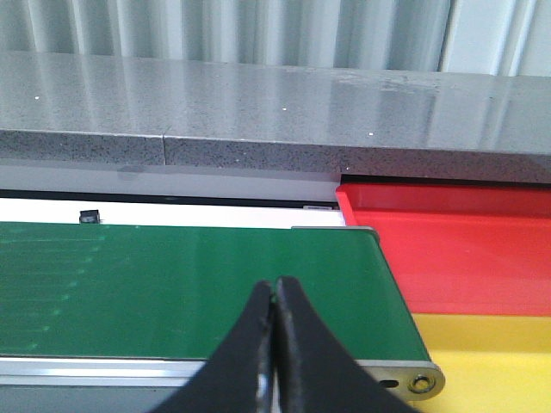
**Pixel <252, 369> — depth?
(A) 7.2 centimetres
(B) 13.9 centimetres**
A

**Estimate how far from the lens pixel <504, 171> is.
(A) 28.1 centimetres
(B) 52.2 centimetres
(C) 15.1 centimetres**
B

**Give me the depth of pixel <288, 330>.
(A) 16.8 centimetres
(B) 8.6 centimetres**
B

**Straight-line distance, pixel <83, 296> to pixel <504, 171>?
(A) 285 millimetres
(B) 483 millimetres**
B

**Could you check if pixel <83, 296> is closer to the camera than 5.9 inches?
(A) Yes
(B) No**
B

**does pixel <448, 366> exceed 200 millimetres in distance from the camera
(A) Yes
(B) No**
A

